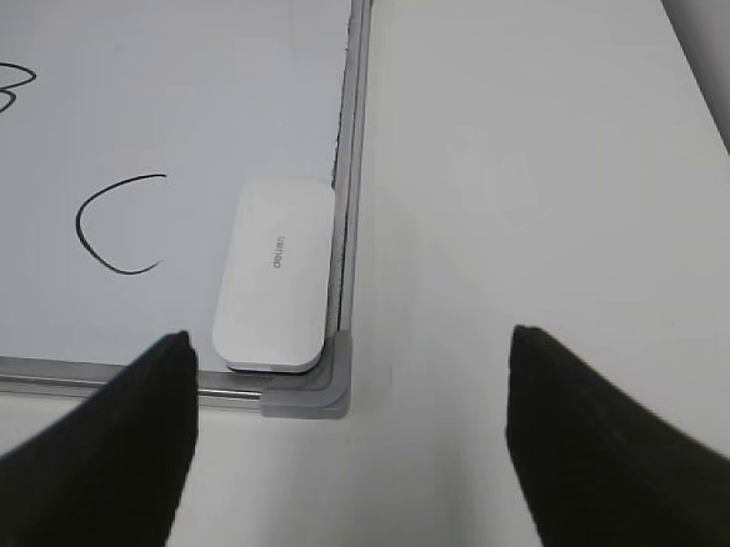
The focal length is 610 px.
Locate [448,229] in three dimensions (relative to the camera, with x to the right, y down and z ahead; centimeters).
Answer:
(5.8, -3.1, 42.5)

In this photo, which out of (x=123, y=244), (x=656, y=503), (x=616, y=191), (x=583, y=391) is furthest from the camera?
(x=616, y=191)

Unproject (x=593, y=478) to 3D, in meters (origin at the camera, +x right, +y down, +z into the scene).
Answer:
(0.032, 0.028, 0.088)

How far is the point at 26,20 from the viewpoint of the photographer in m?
0.52

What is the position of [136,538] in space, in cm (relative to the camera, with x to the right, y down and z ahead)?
(-3.3, 3.9, 9.2)

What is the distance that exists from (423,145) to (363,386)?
20.3cm

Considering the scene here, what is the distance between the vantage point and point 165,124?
457 mm

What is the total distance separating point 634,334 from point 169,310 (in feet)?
0.94

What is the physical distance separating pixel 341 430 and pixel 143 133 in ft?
0.88

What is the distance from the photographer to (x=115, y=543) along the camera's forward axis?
0.273 feet

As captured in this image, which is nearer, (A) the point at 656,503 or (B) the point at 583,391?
(A) the point at 656,503

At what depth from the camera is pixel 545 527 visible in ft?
0.35

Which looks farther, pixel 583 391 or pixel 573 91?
pixel 573 91

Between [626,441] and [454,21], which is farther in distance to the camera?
[454,21]

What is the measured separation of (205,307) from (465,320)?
0.526ft

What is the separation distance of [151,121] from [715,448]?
1.401 feet

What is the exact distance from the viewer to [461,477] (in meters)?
0.33

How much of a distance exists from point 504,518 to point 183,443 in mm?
254

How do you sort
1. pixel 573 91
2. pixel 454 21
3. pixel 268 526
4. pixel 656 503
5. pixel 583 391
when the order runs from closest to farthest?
pixel 656 503, pixel 583 391, pixel 268 526, pixel 573 91, pixel 454 21

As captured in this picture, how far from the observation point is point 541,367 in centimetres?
10.3

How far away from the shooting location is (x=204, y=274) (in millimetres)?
386

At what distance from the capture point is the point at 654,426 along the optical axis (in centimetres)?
8.6

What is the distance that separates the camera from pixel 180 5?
21.27 inches
